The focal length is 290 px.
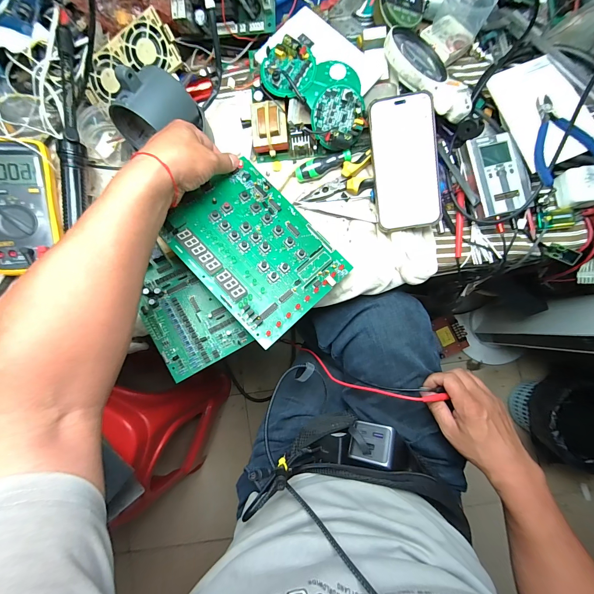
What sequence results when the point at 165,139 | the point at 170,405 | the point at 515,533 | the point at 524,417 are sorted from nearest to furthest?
the point at 165,139
the point at 515,533
the point at 170,405
the point at 524,417

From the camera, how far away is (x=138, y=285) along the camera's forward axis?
267 millimetres

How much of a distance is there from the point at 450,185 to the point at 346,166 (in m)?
0.142

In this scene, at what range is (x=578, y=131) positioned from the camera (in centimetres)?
35.5

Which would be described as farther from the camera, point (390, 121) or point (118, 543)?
point (118, 543)

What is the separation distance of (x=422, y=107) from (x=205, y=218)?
29.9 centimetres

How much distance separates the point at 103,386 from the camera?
0.230m

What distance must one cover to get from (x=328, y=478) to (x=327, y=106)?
18.31 inches

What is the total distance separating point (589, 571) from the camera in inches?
11.55

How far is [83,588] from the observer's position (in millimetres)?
145

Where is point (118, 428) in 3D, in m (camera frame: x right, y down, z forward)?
(-0.373, 0.277, 0.592)

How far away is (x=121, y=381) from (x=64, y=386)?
703 millimetres

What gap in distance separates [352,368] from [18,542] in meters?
0.384

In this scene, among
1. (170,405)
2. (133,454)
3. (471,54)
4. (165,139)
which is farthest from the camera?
(170,405)

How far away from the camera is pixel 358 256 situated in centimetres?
39.3

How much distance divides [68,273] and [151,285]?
0.518 feet

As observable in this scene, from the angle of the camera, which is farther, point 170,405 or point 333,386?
point 170,405

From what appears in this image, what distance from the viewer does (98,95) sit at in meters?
0.414

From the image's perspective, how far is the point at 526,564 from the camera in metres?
0.316

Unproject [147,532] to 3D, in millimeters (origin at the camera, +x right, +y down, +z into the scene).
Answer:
(-517, 817, 962)

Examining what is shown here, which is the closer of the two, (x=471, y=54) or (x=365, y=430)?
(x=365, y=430)

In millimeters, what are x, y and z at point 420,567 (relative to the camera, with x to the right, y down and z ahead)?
(112, 247, 250)

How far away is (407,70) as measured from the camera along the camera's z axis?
363 mm
